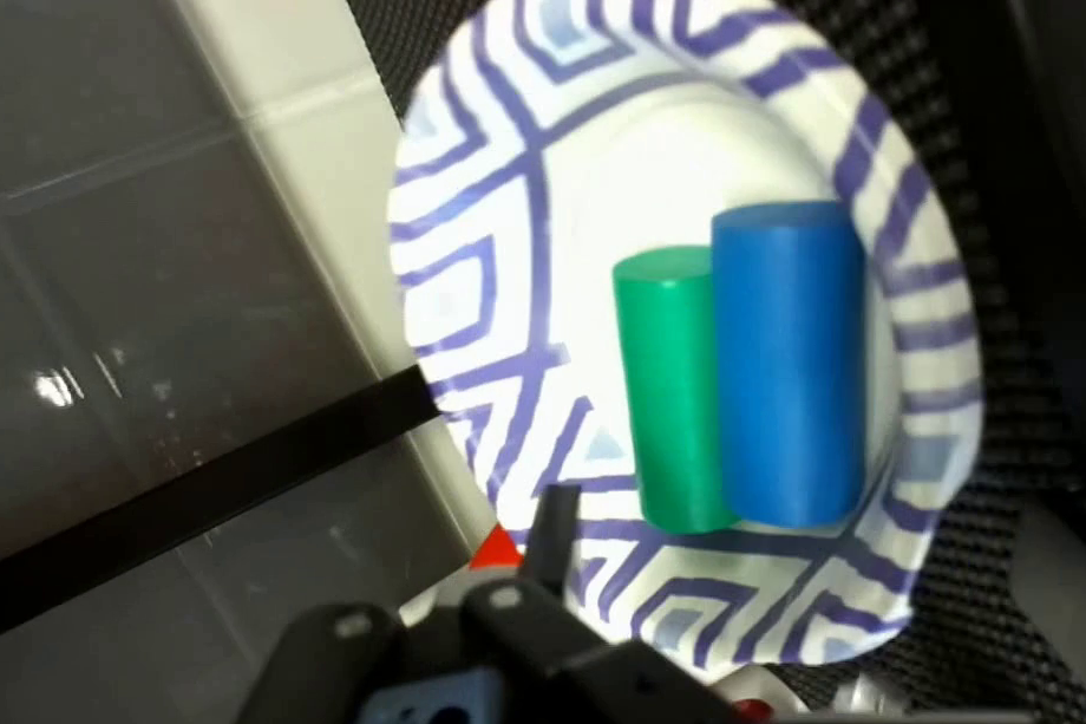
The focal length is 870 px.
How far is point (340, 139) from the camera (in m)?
0.396
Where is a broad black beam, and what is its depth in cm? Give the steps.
Position in the image: (47, 574)
Opposite edges: (130, 500), (157, 554)
Size in pixels = sqrt((157 - 130)**2 + (554 - 500)**2) = 60 px
Real size ~ 2.5 cm
Distance = focal length * real size / size in pixels = 870 * 2.5 / 60 = 36.2 cm
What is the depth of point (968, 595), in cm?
19.6
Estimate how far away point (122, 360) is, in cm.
36.3
